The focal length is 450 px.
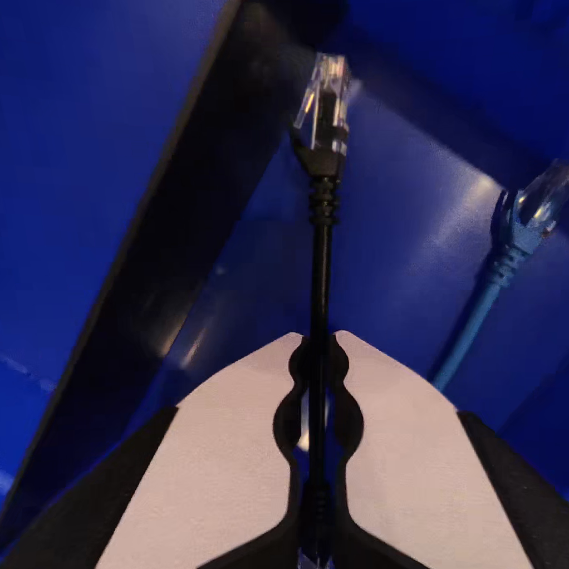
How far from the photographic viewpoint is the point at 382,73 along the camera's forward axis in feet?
0.514

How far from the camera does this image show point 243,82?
110 mm

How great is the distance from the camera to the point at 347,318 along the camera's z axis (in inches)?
6.71

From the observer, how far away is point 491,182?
0.153 m

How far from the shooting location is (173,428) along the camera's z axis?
0.287 feet

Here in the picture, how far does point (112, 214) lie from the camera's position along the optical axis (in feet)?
0.608

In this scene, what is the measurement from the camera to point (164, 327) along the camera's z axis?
0.538 ft
